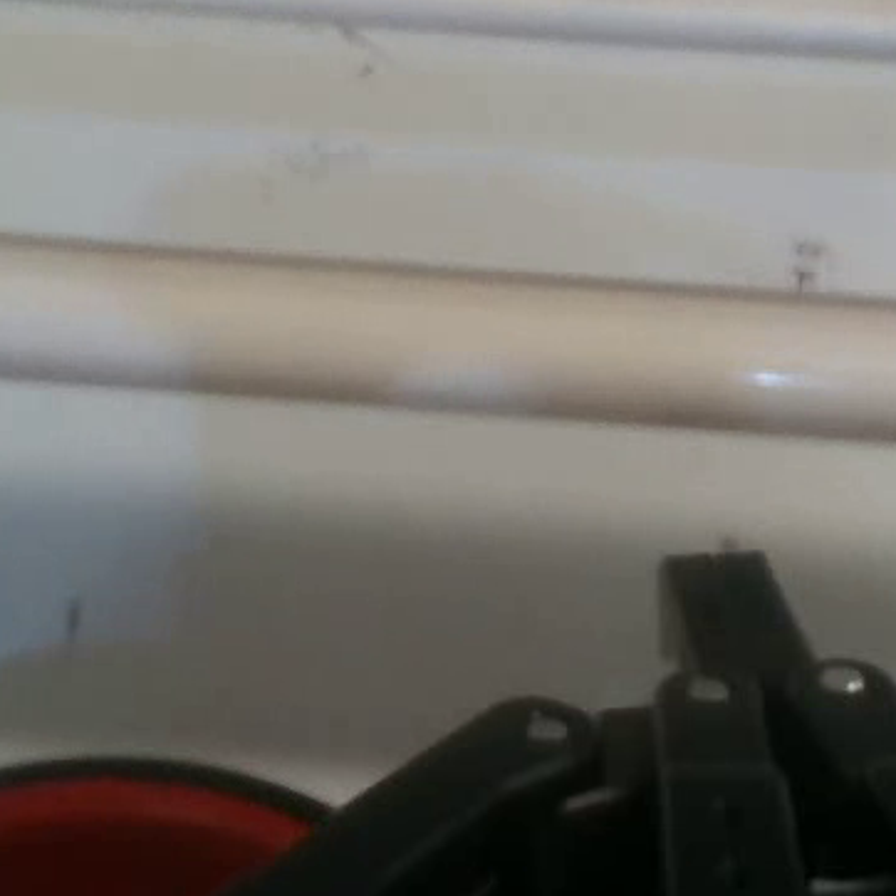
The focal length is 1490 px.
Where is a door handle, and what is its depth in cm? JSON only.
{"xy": [449, 327], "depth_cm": 17.1}
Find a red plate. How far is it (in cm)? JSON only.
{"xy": [6, 887], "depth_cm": 22.5}
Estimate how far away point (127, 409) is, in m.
0.312
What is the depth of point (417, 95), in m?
0.356
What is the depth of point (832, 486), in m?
0.309
